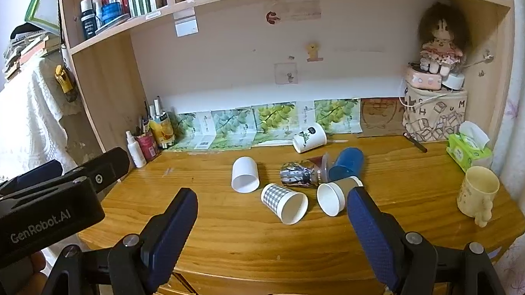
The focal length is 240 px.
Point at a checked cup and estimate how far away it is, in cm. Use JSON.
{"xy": [284, 202], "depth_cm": 43.8}
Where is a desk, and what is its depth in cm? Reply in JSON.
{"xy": [231, 244], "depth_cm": 43.3}
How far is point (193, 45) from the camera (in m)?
0.731
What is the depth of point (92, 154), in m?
0.610
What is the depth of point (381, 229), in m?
0.079
